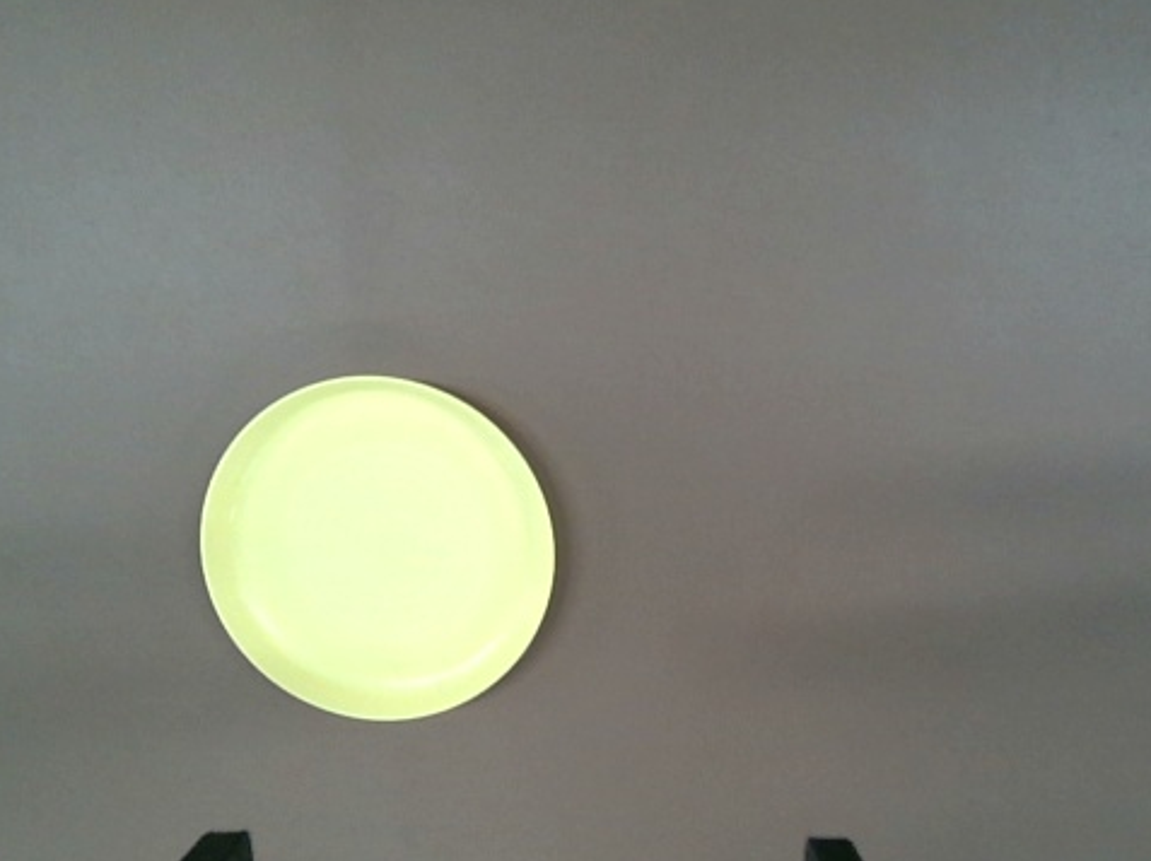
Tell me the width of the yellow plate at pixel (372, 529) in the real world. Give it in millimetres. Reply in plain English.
In reality, the yellow plate at pixel (372, 529) is 187 millimetres wide.
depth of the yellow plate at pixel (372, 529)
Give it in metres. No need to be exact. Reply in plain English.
The range from the camera to the yellow plate at pixel (372, 529) is 0.50 metres.
